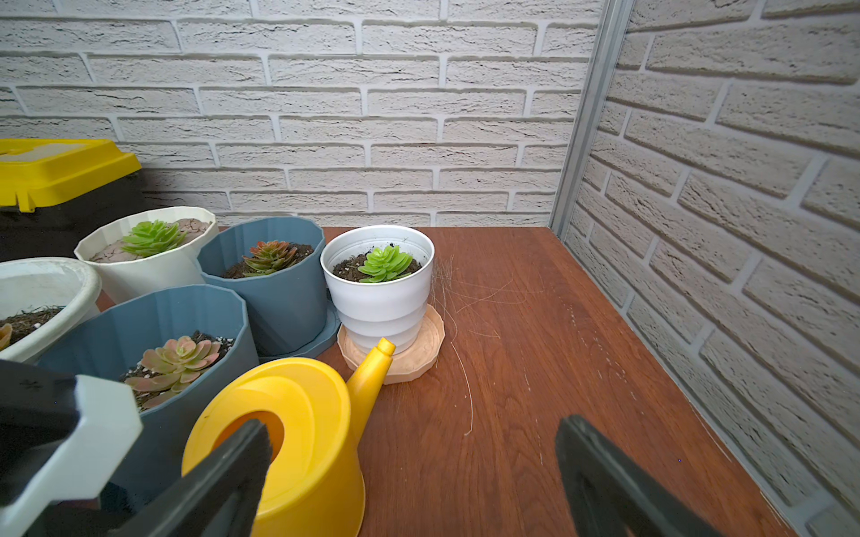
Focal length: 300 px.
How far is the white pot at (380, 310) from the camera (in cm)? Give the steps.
True span ≈ 10.6 cm
Edges: (329, 289), (429, 289)
Span in pixels = 429 − 329 = 100 px
Depth = focal length × true span ÷ span in pixels = 300 × 10.6 ÷ 100 = 31.8 cm
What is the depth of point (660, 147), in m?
0.434
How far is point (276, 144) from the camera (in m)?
0.611
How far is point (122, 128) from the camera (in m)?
0.568
